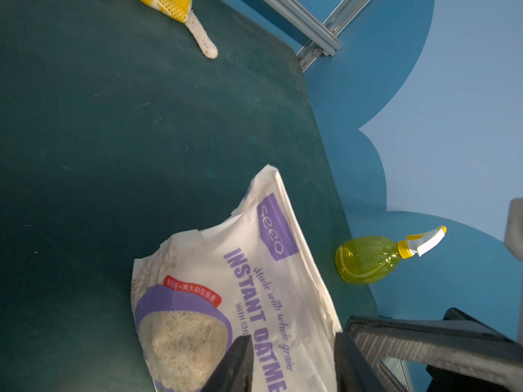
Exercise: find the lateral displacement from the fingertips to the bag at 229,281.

That's 4.0 cm left.

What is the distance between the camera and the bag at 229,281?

That's 13.6 cm.

